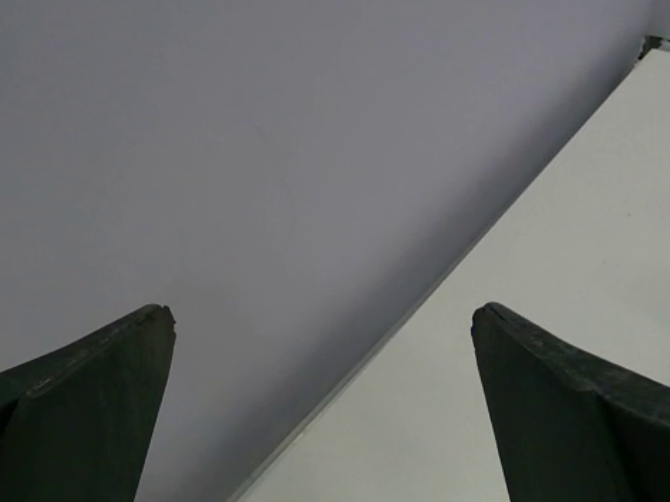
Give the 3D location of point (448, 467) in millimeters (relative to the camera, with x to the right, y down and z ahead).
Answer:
(63, 120, 308)

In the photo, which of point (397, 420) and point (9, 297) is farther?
point (397, 420)

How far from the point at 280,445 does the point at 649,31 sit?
547 millimetres

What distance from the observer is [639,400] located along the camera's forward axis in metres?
0.08

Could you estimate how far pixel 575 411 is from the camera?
87 mm

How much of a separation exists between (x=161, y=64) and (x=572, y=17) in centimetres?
36.7

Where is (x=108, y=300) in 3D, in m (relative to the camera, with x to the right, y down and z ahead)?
(-0.098, 0.021, 0.241)

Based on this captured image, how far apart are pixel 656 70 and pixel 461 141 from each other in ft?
0.81

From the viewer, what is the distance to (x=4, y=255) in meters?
0.20

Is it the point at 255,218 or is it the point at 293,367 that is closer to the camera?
the point at 255,218

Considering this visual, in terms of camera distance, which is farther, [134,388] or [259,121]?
[259,121]

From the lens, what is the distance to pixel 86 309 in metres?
0.23

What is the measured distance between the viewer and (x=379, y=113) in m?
0.32

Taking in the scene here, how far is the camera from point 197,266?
26.8 centimetres

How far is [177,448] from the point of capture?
31.0 cm

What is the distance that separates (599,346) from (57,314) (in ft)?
0.98

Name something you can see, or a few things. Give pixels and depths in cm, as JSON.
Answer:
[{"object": "wall", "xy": [168, 117], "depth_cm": 22.5}]

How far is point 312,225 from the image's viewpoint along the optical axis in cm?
31.6
